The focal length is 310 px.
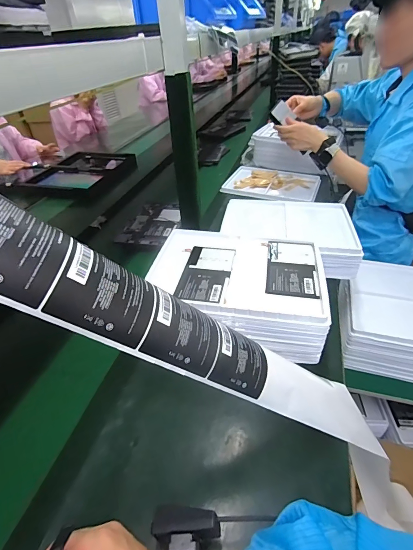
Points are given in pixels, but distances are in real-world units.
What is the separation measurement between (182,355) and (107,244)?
0.620 metres

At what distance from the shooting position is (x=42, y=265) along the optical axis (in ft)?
0.713

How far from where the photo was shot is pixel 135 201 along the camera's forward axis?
1.061m

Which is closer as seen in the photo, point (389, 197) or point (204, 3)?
point (389, 197)

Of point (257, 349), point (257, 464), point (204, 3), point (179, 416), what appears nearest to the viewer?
point (257, 349)

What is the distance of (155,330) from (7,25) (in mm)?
489

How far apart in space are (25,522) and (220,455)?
0.245 metres

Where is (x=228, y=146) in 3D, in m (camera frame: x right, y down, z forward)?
(0.105, -0.620, 1.501)

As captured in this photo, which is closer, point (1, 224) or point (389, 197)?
point (1, 224)

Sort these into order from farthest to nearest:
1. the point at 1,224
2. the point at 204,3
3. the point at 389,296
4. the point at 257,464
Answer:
the point at 204,3 > the point at 389,296 > the point at 257,464 > the point at 1,224

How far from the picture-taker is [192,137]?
677 millimetres

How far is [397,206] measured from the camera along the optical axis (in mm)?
994

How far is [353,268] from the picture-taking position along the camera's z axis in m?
0.695

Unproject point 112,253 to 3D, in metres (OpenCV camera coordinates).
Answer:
(-0.241, -0.055, 0.804)

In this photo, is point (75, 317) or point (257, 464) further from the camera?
point (257, 464)

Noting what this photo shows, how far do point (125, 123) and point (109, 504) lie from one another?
2.256 m

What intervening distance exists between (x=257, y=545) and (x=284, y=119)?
1035mm

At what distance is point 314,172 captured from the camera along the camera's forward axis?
1.203 metres

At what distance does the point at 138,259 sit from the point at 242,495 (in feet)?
1.800

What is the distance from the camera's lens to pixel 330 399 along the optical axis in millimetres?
457

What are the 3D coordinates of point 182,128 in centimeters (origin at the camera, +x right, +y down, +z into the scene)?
(-5.0, -31.4, 66.7)

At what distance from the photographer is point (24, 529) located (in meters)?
0.367

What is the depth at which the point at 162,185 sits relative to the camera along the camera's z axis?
1.117 m
